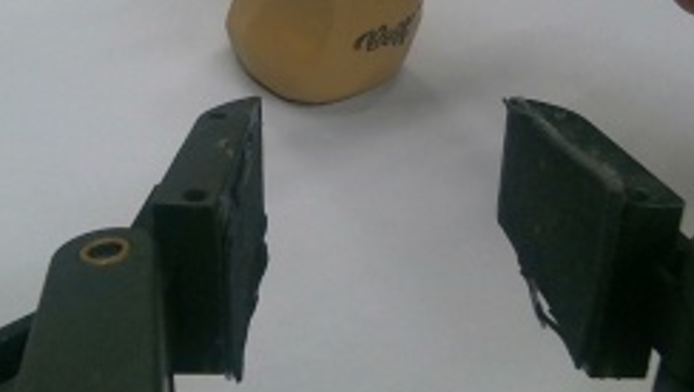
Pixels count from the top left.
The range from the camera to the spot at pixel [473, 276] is 21.6 cm.
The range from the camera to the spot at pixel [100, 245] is 7.2 cm.
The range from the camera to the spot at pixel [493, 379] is 19.0 cm.
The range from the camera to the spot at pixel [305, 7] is 22.9 cm.
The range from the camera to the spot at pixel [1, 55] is 24.5 cm.
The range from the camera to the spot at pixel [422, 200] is 23.7 cm.
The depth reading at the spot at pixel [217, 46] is 27.8 cm.
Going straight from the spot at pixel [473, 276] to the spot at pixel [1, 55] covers 20.7 cm.
